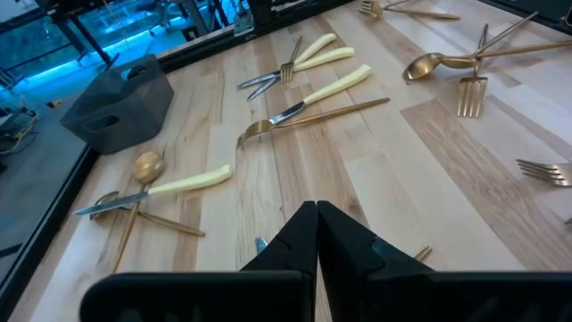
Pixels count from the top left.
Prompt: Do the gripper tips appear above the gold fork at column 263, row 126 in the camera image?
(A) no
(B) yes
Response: A

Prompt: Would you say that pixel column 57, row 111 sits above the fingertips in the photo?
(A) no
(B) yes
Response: B

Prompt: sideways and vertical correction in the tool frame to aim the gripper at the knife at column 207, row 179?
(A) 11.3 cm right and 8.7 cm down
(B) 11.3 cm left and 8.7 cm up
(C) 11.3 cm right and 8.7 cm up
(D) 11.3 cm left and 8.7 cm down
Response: D

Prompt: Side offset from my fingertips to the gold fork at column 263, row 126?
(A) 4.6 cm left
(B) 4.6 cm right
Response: A

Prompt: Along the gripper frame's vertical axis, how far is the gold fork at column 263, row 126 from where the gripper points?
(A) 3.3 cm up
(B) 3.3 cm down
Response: B

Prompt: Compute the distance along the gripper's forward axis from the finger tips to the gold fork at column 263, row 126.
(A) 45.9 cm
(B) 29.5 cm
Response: B

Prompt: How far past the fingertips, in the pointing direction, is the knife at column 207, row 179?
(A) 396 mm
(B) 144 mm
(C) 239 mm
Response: C

